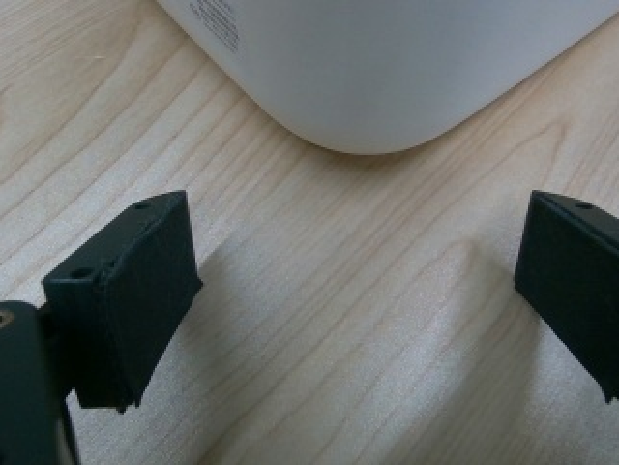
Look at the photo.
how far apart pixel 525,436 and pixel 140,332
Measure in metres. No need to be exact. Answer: 0.09 metres
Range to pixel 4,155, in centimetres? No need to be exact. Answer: 13 centimetres
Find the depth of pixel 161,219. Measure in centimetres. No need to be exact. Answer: 8 centimetres
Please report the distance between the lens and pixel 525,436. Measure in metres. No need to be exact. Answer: 0.10 metres
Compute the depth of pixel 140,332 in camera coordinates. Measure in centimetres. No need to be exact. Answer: 8 centimetres
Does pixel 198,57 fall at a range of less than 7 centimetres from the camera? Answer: no
